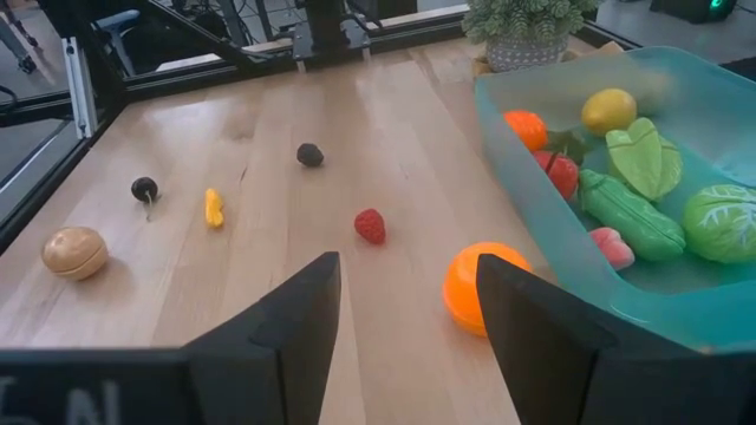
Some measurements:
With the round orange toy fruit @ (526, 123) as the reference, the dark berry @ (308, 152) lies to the left in the picture.
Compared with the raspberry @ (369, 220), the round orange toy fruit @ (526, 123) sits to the right in the photo.
